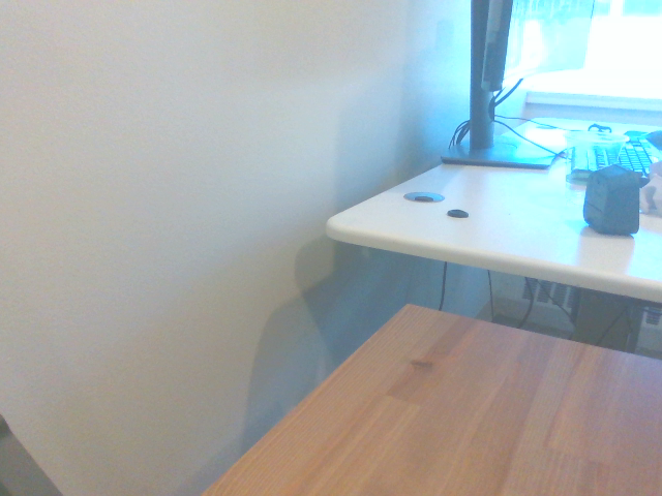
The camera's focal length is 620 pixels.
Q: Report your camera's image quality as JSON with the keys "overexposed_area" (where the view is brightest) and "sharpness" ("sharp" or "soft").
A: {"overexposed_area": "upper right", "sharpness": "soft"}
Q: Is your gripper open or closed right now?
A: I can't tell, because the gripper's fingers aren't clearly visible in this view.
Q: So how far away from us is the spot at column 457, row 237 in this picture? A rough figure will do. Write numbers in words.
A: Eighty-six centimetres.
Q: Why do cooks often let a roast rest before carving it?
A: Resting helps the meat hold on to its juices when it's cut.
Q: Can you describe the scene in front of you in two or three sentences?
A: I see a wooden tabletop in the foreground, with a white desk with a rounded corner behind it. On the white desk are a monitor on a stand, a keyboard and a dark, blocky object, and cables hang beneath it. A plain pale wall fills the left side of the view.
